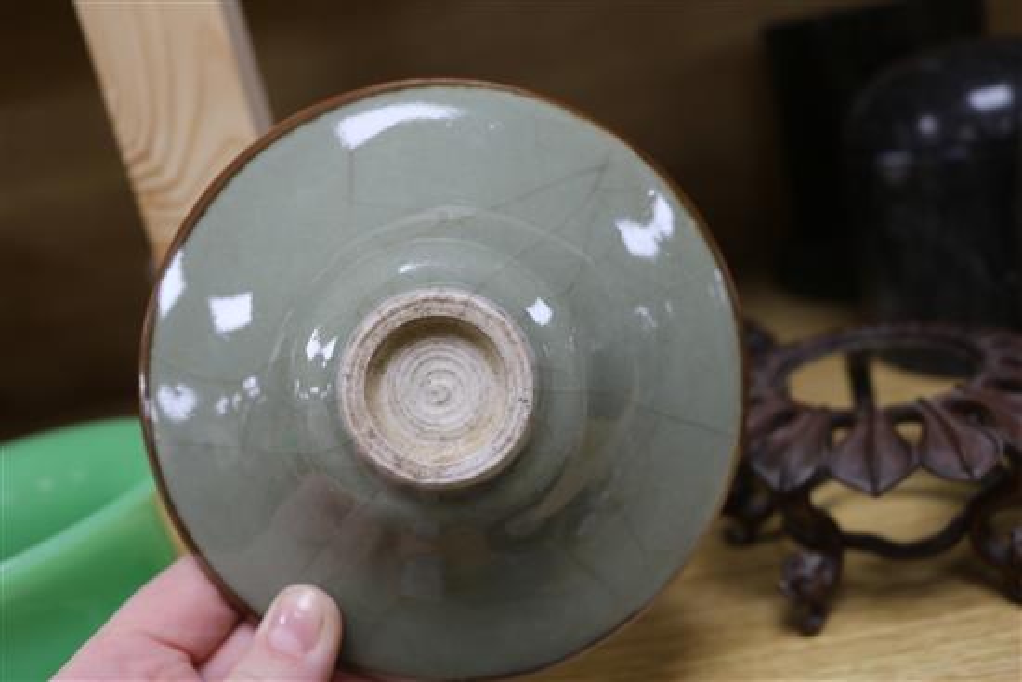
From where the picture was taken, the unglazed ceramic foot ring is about 0.390 m away.
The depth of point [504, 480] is 0.389 m.
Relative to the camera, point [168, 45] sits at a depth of 0.475 m.
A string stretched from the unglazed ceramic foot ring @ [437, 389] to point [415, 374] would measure 0.006 m.
